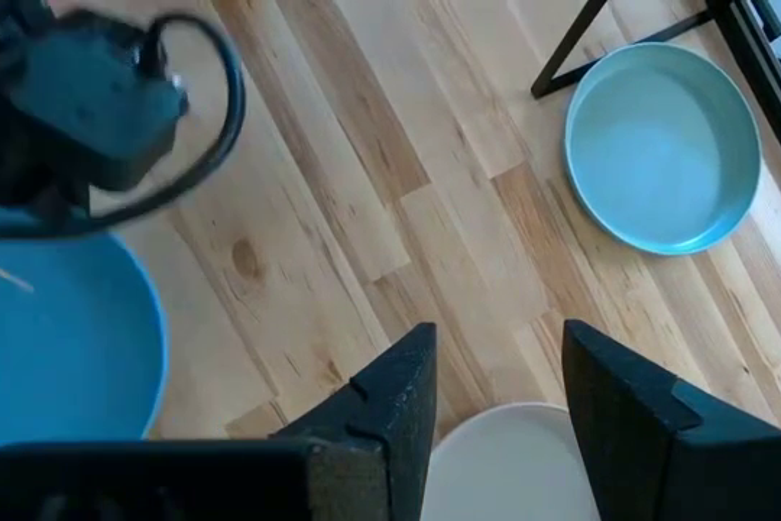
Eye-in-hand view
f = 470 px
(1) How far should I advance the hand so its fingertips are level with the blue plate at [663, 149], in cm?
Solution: About 33.4 cm.
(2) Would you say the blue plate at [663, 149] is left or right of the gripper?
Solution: Right.
